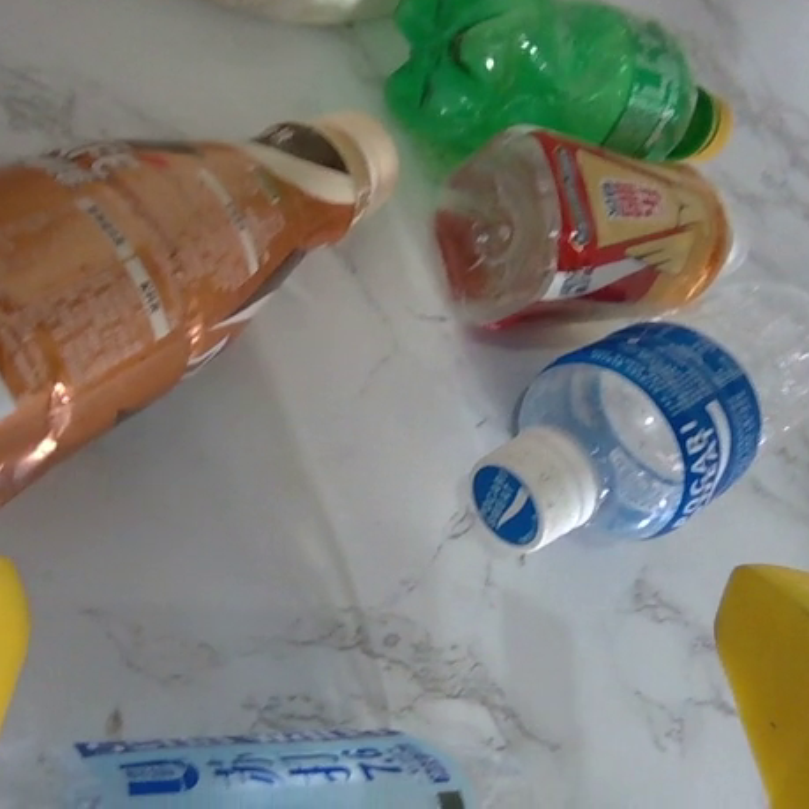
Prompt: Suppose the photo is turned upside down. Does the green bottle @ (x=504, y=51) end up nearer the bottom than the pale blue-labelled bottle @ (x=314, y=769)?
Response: Yes.

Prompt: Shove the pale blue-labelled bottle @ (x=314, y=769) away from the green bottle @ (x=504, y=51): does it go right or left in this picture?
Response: Left.

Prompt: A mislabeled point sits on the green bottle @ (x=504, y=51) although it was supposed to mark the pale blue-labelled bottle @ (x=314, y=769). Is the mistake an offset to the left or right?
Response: Right.

